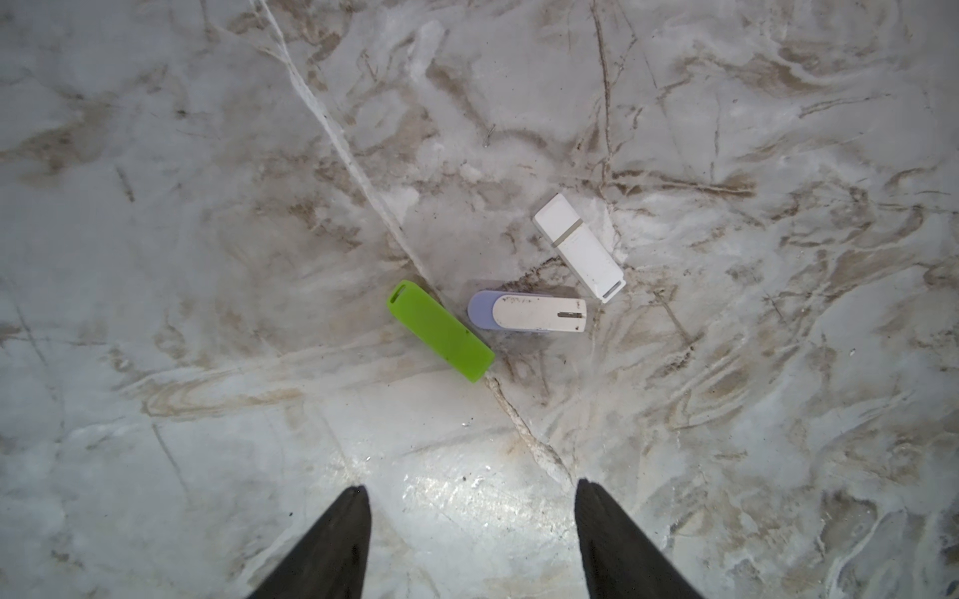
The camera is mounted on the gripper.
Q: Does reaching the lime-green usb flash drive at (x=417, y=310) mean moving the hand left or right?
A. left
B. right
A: A. left
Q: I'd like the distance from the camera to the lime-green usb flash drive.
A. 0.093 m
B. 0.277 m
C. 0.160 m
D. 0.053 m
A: C. 0.160 m
